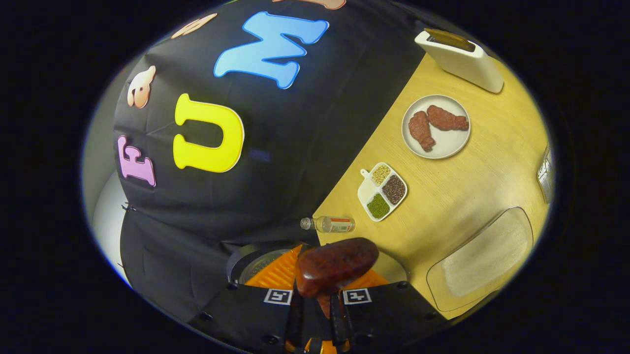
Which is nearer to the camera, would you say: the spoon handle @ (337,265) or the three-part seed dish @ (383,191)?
spoon handle
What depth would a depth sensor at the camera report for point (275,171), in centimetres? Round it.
62
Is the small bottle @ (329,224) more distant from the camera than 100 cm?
Nope
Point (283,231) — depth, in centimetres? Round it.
90
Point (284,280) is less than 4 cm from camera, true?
Nope
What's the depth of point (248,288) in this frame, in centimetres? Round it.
6
